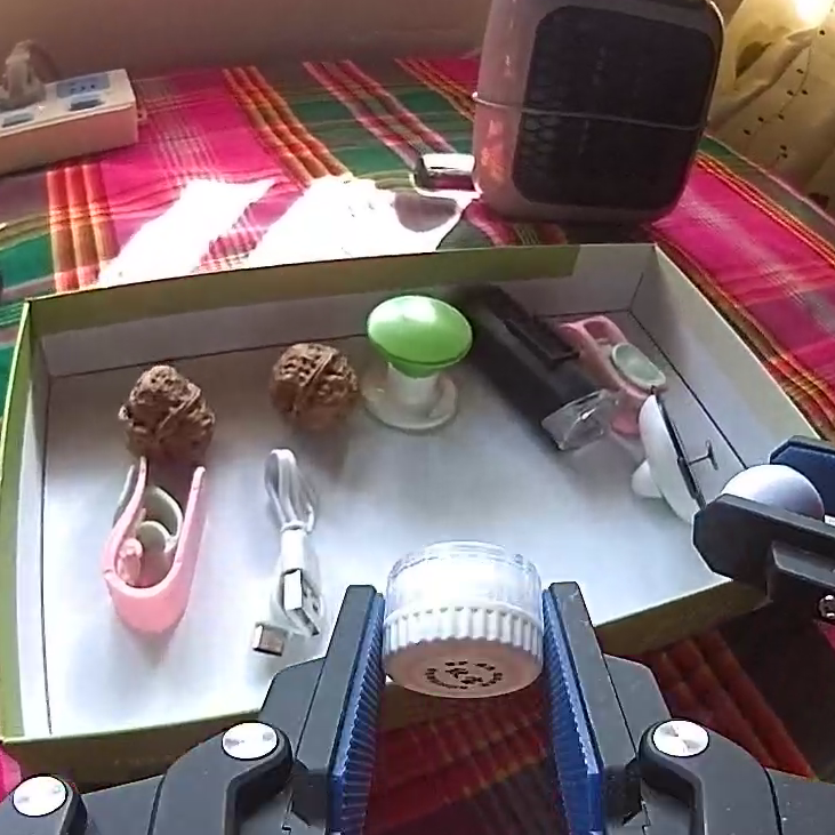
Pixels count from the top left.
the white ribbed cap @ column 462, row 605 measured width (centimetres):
2.5
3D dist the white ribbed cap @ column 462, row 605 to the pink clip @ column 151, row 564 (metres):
0.103
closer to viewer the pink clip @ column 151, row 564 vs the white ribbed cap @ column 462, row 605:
white ribbed cap
